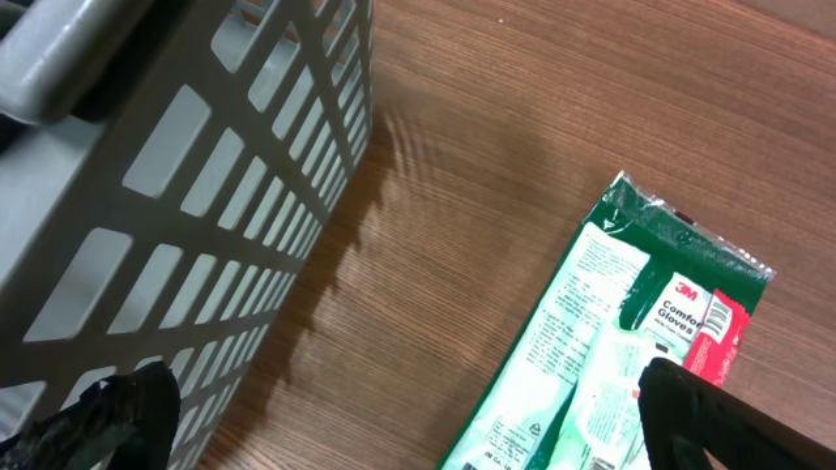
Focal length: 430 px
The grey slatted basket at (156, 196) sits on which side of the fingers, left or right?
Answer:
Left, I think.
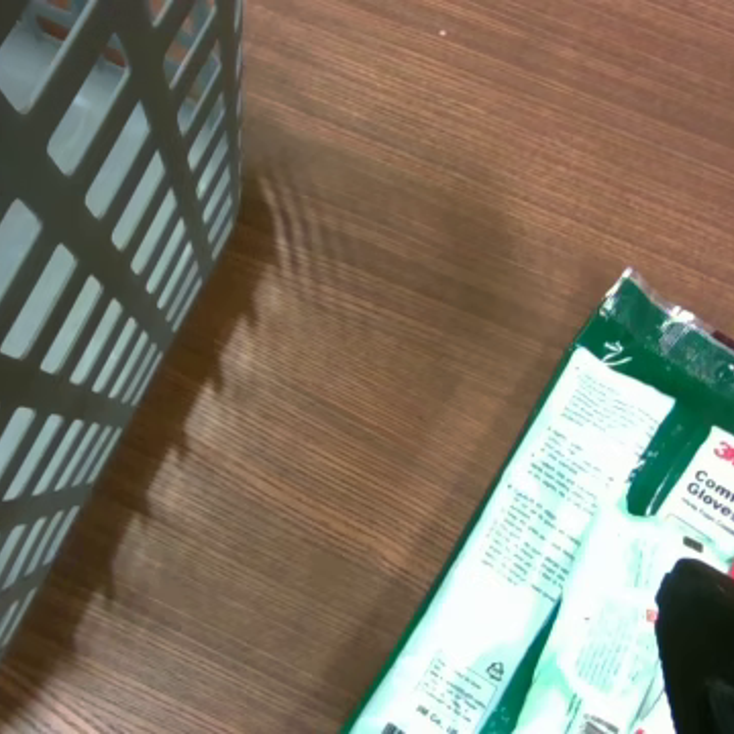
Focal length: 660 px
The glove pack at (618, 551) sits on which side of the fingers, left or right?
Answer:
Right, I think.
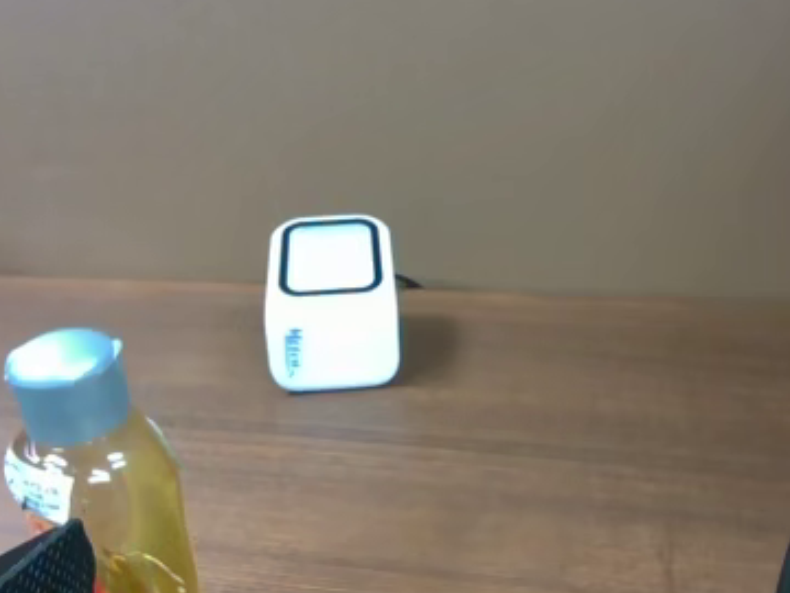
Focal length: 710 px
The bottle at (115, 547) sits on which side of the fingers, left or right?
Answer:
Left, I think.
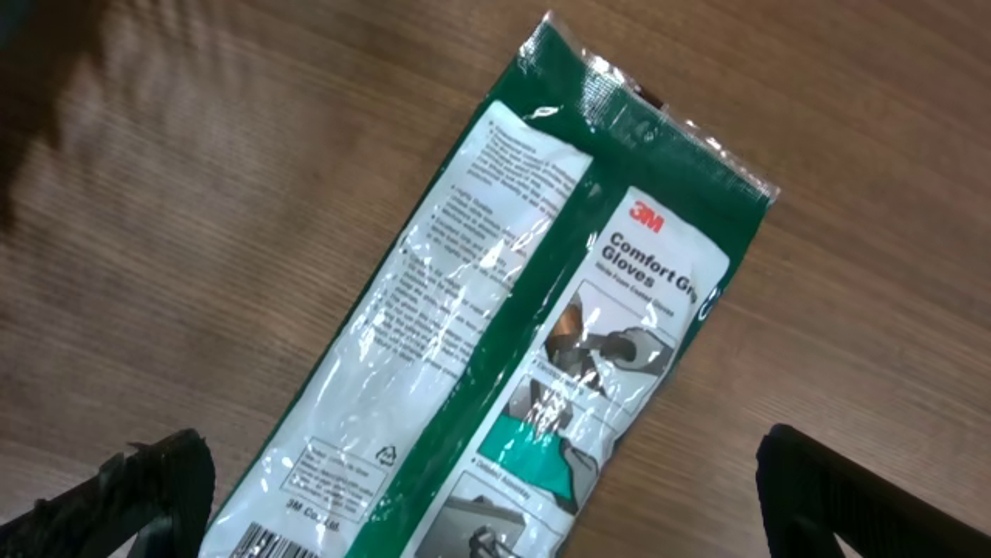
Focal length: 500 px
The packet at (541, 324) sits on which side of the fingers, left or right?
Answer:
Right, I think.
